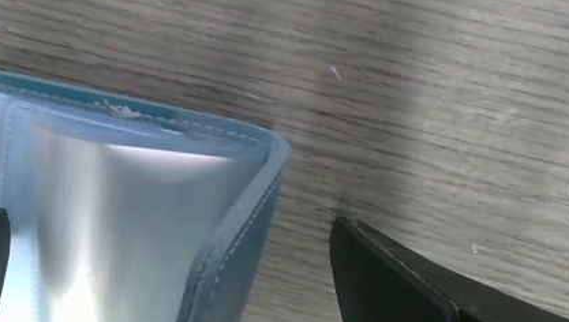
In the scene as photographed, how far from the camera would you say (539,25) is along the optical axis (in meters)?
0.142

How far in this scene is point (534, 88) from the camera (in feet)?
0.481

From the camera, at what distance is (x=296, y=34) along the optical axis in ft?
0.466

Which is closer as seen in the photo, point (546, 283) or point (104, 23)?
point (104, 23)

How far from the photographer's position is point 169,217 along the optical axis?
144 mm

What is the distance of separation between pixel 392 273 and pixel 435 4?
6.4 cm

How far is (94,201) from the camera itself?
0.462 feet

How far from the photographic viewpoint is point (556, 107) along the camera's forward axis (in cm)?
14.8

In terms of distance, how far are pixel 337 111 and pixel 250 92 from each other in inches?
0.85

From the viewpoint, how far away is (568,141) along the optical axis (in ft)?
0.493

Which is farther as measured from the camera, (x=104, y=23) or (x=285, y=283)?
(x=285, y=283)

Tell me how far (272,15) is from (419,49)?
0.035 metres

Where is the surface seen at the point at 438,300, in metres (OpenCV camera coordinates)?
(0.023, 0.021, 0.096)

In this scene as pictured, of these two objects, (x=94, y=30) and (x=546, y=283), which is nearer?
(x=94, y=30)

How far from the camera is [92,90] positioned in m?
0.144

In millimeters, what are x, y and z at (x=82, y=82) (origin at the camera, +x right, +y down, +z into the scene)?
(-52, -20, 144)

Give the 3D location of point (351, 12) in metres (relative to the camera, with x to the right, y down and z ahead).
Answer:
(0.014, -0.034, 0.141)

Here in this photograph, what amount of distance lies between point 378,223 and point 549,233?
40 millimetres

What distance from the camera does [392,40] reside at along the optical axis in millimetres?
143

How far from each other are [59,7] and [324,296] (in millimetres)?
102

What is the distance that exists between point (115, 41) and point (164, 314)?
0.233ft
